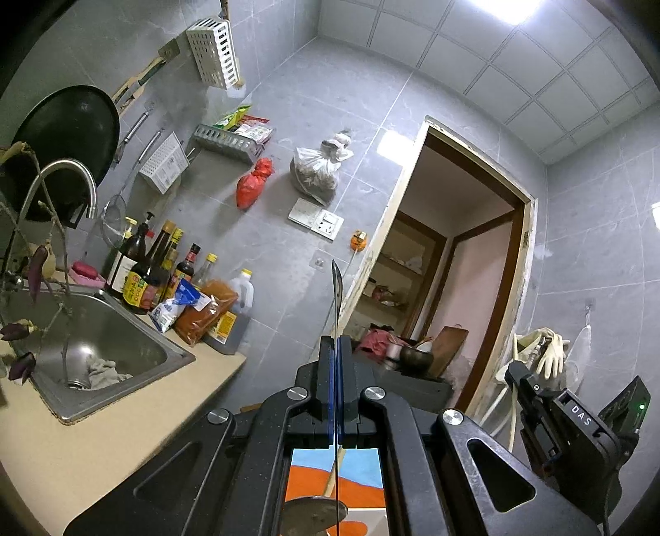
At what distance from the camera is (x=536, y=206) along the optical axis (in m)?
1.00

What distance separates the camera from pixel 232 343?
68.3cm

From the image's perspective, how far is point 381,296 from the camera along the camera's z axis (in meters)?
2.21

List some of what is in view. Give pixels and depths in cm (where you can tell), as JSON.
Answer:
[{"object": "tap", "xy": [71, 165]}, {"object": "black pan", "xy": [66, 136]}, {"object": "thin metal utensil handle", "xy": [337, 289]}, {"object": "steel sink", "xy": [161, 359]}, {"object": "doorway", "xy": [466, 264], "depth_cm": 178.6}, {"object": "beige counter", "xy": [124, 429]}]

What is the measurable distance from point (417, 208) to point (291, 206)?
1749 mm

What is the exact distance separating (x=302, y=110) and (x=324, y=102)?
111mm

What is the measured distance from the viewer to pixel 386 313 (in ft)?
7.26

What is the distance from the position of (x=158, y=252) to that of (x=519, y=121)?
176.4cm

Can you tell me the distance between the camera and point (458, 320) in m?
1.59

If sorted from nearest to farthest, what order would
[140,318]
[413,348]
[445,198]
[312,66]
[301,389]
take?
[301,389], [140,318], [312,66], [413,348], [445,198]

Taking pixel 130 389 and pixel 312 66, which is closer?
pixel 130 389

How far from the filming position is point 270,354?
2.524 ft

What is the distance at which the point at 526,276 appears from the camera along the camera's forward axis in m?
0.93

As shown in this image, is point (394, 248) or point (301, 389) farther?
point (394, 248)

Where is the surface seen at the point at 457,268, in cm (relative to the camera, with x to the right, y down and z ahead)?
(103.5, -8.0, 189.6)

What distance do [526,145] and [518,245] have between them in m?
0.69

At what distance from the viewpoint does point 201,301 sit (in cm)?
63.1

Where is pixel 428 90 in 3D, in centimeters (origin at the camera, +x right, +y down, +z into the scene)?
(50.9, -98.0, 98.2)
